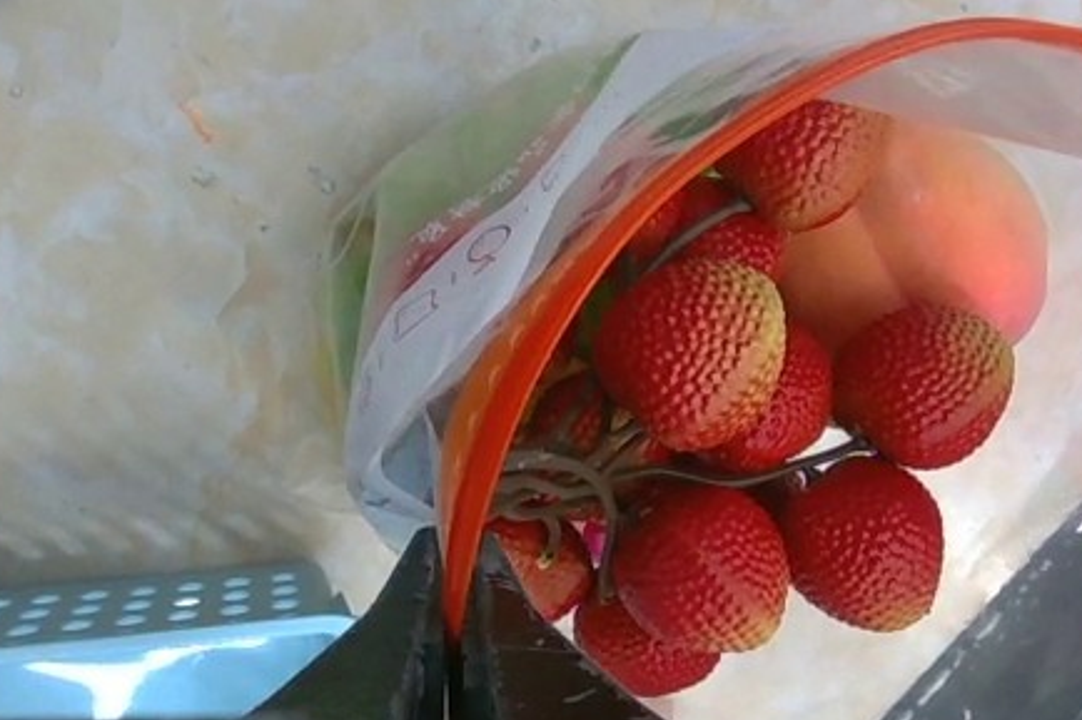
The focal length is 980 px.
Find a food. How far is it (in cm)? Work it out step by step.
Position in the image: (676, 492)
Opposite edges: (660, 694), (872, 116)
Size in pixels = √((872 − 660)² + (694 − 116)²) = 616 px
Physical size ≈ 13.2 cm
Depth = focal length × physical size / size in pixels = 980 × 13.2 / 616 = 21.0 cm
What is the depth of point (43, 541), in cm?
32.6
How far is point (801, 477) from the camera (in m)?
0.21
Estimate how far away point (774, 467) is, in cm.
21.1
